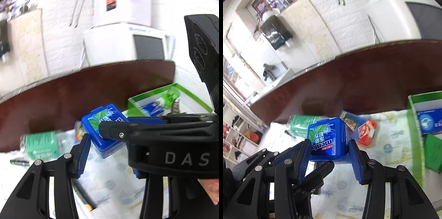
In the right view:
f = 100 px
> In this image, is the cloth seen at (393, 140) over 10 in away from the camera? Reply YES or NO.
NO
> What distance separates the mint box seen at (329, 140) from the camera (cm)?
approximately 10.4 cm
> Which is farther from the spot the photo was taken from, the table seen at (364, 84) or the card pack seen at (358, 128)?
the card pack
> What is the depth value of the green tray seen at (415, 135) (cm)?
approximately 13.1 cm
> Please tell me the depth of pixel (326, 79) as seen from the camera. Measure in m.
approximately 0.192 m
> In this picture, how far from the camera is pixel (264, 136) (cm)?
approximately 178.4 cm
